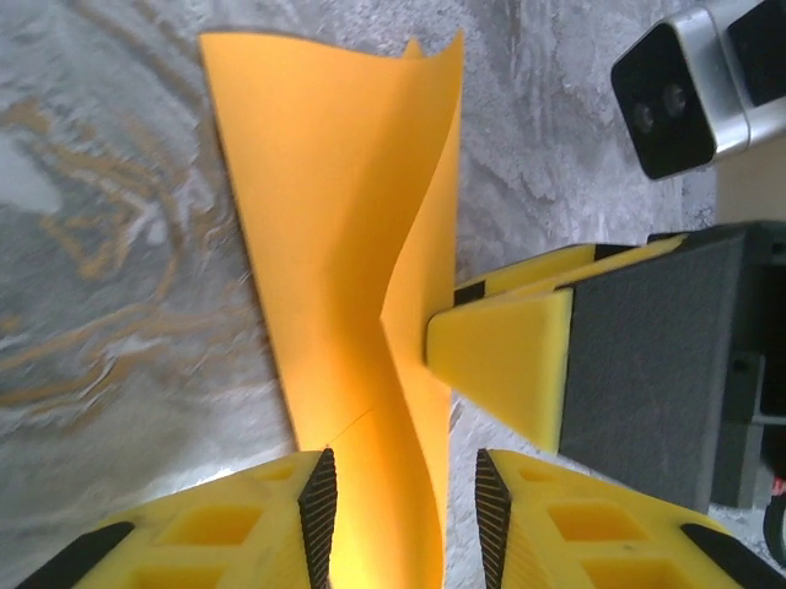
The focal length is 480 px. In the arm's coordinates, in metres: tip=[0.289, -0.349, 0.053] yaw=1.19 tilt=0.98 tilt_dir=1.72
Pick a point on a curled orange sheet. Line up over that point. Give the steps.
Curled orange sheet: pixel (339, 138)
Spot straight below the gripper: (279, 438)
Error right in the picture: about 0.016 m
Error up in the picture: about 0.076 m
Picture right, in the arm's axes = (cos(yaw), sin(yaw)) = (cos(1.19), sin(1.19)) = (0.372, 0.928)
Picture up, in the arm's axes = (-sin(yaw), cos(yaw)) = (-0.928, 0.372)
Move = error right * picture right + error up * picture up = 0.016 * (0.372, 0.928) + 0.076 * (-0.928, 0.372) = (-0.065, 0.043) m
Target = tip + move = (0.289, -0.349) + (-0.065, 0.043) = (0.224, -0.306) m
Length of the move = sqrt((-0.065)^2 + 0.043^2) = 0.078 m
Lined up before moving (within 0.02 m)? 0.078 >= 0.02, so no
